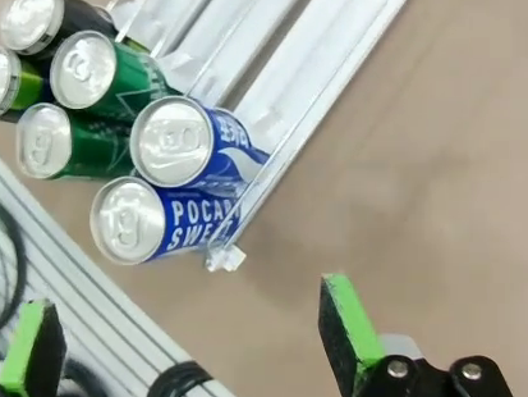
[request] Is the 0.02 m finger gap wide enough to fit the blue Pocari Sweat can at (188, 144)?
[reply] no
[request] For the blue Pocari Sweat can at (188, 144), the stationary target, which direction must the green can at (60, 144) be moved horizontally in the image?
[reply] right
